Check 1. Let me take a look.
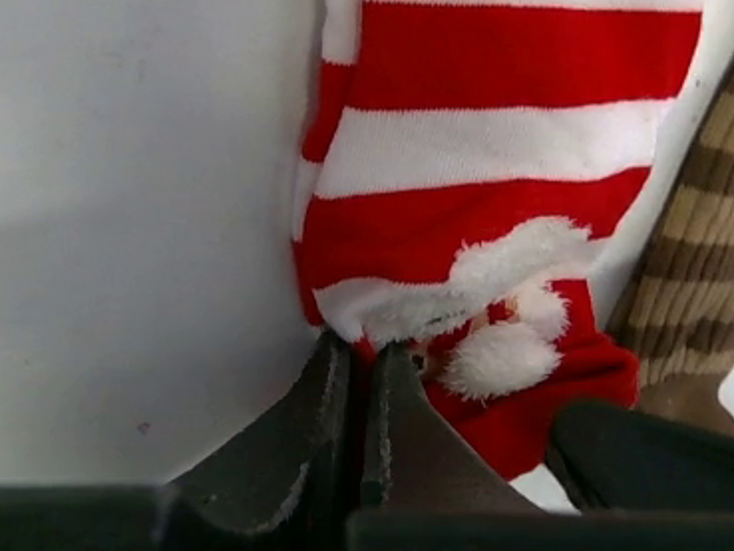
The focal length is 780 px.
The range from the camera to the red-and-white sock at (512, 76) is 12.4 centimeters.
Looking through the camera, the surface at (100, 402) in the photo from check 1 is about 13.0 centimeters away.
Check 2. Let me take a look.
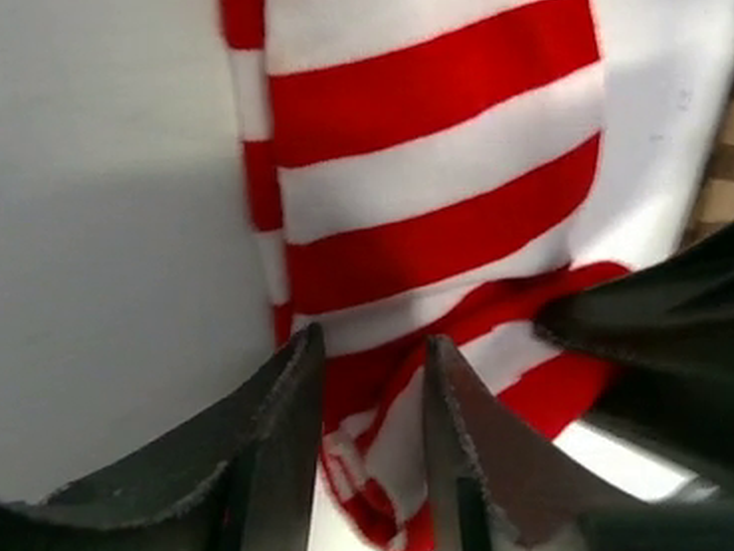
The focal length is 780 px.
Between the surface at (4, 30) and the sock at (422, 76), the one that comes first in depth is the surface at (4, 30).
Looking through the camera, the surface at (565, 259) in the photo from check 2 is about 18.4 centimeters away.
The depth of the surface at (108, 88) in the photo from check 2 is 11.0 centimeters.
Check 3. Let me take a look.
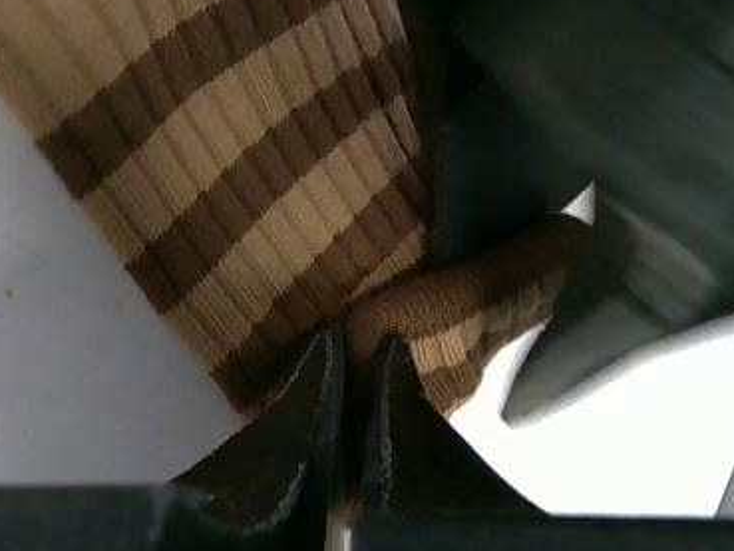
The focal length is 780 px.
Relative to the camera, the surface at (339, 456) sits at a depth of 9.2 centimeters.
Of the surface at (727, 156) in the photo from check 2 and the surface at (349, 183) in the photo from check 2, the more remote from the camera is the surface at (727, 156) in the photo from check 2.
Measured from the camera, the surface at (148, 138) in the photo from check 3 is 13.4 centimeters away.
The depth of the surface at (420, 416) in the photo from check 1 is 10.2 centimeters.
